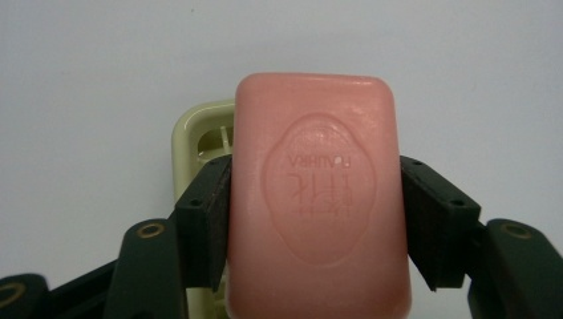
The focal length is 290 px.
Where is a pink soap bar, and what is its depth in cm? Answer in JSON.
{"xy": [318, 262], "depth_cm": 7.0}
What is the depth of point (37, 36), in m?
0.206
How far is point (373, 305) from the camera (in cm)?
7.0
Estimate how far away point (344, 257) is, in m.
0.071
